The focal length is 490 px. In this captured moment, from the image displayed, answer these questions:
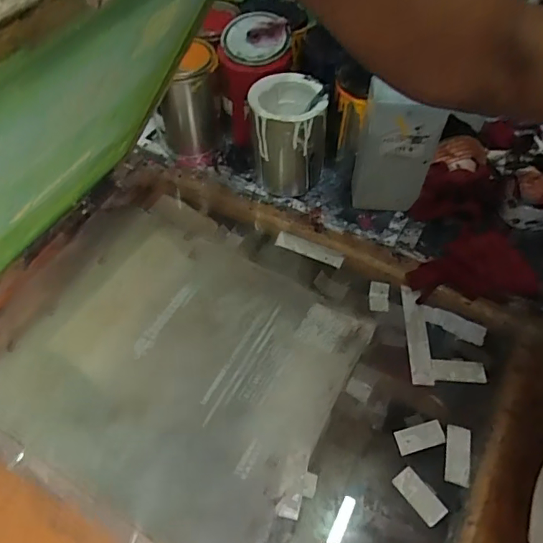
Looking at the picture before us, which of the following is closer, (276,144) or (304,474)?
(304,474)

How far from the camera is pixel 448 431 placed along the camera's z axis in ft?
1.84

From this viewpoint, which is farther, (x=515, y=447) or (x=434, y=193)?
(x=434, y=193)

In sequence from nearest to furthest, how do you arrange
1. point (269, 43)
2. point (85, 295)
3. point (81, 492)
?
1. point (81, 492)
2. point (85, 295)
3. point (269, 43)

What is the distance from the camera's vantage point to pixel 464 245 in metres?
0.68

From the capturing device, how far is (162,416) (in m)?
0.56

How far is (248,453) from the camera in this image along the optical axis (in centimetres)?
55.1

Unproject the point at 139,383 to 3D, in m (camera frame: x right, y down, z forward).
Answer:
(-0.156, 0.132, 0.579)

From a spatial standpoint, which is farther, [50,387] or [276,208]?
[276,208]

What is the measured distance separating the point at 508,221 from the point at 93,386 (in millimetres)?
604

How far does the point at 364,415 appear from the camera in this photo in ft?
1.88

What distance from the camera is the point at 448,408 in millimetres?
575

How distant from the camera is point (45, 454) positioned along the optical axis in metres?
0.53

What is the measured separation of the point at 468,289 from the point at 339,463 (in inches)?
11.54

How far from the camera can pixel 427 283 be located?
661mm

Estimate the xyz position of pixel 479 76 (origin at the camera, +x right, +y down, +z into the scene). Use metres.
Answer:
(0.145, -0.136, 0.340)

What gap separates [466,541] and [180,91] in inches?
26.02

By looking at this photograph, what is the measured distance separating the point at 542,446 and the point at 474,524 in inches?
4.63

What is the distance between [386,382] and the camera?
59.1 cm

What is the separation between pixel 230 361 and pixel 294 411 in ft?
0.32

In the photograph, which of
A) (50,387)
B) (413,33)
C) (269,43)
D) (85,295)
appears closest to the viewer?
(413,33)

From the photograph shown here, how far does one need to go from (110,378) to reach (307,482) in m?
0.26

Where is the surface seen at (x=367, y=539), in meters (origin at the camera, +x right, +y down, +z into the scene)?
(0.098, 0.272, 0.496)
